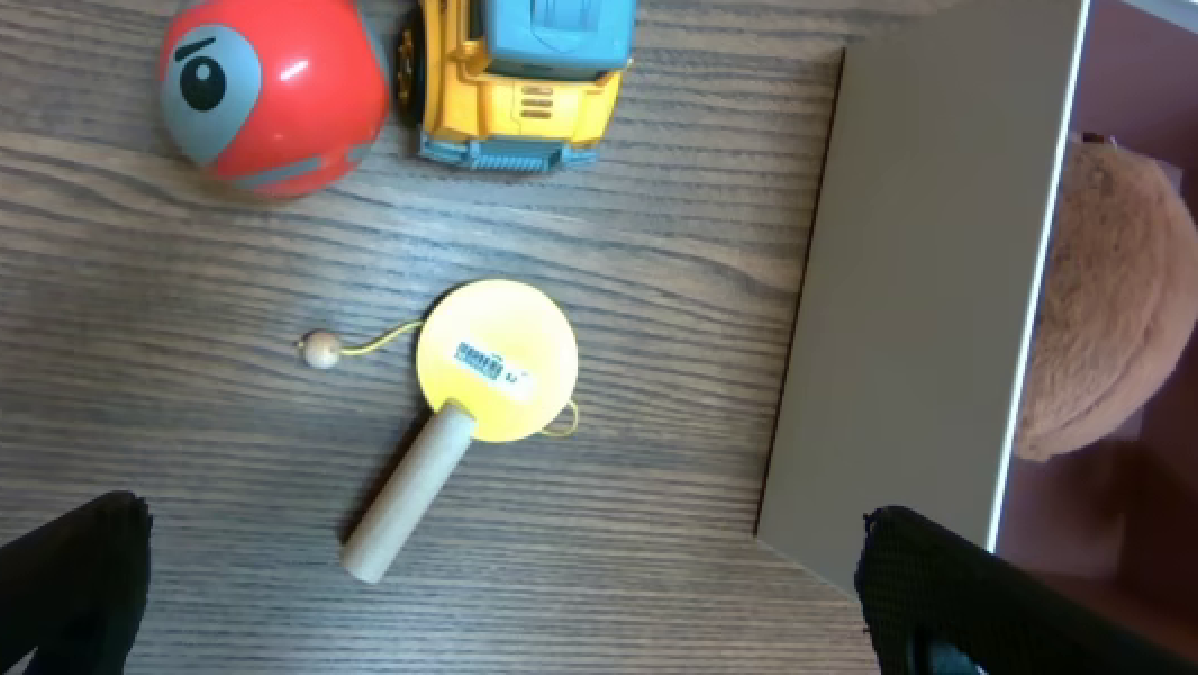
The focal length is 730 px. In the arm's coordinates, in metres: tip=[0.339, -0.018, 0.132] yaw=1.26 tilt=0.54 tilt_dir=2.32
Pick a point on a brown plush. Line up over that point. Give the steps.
Brown plush: at (1122, 293)
Going straight down, the gripper lands at: (382, 381)
Gap right in the picture ≈ 0.198 m
Gap up in the picture ≈ 0.030 m
Picture right, in the arm's axes = (cos(yaw), sin(yaw)) = (cos(1.26), sin(1.26)) = (0.306, 0.952)
Picture up, in the arm's axes = (-sin(yaw), cos(yaw)) = (-0.952, 0.306)
Move = gap right · picture right + gap up · picture up = 0.198 · (0.306, 0.952) + 0.030 · (-0.952, 0.306) = (0.032, 0.198) m
Target = tip + move = (0.339, -0.018) + (0.032, 0.198) = (0.371, 0.180) m
Length of the move = √(0.032² + 0.198²) = 0.201 m
Already lined up (within 0.02 m)? 0.201 ≥ 0.02, so no
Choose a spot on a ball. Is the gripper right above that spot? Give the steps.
Ball: at (273, 70)
Going straight down, the gripper lands at: (382, 381)
Gap right in the picture ≈ -0.031 m
Gap up in the picture ≈ 0.080 m
Picture right, in the arm's axes = (cos(yaw), sin(yaw)) = (cos(1.26), sin(1.26)) = (0.306, 0.952)
Picture up, in the arm's axes = (-sin(yaw), cos(yaw)) = (-0.952, 0.306)
Move = gap right · picture right + gap up · picture up = -0.031 · (0.306, 0.952) + 0.080 · (-0.952, 0.306) = (-0.086, -0.005) m
Target = tip + move = (0.339, -0.018) + (-0.086, -0.005) = (0.253, -0.023) m
Length of the move = √((-0.086)² + (-0.005)²) = 0.086 m
Lined up (within 0.02 m)? 0.086 ≥ 0.02, so no
